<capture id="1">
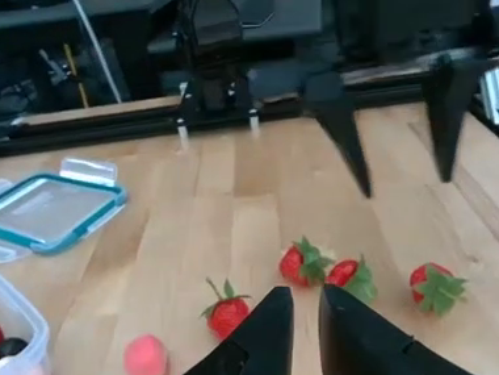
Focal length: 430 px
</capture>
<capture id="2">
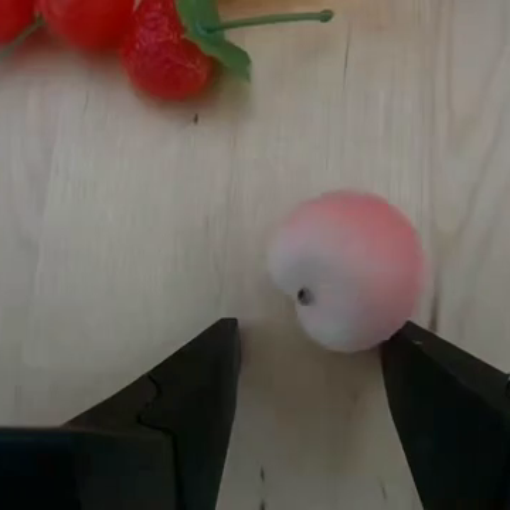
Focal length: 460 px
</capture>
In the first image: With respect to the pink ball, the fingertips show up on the right side of the frame.
